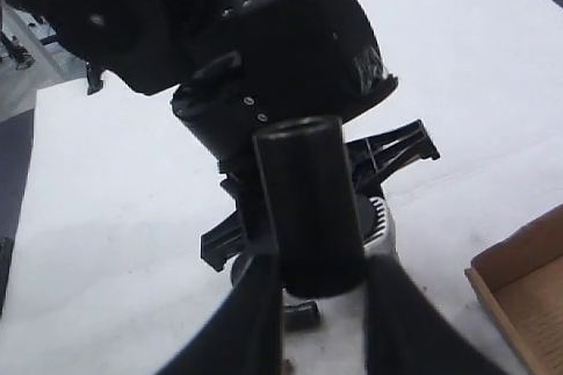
1. Width of the black held sleeve greater than 3 centimeters? Reply YES or NO.
NO
2. What is the true length of the black held sleeve, not its size in pixels? Roughly is fine.
Around 4 centimeters, longest side.
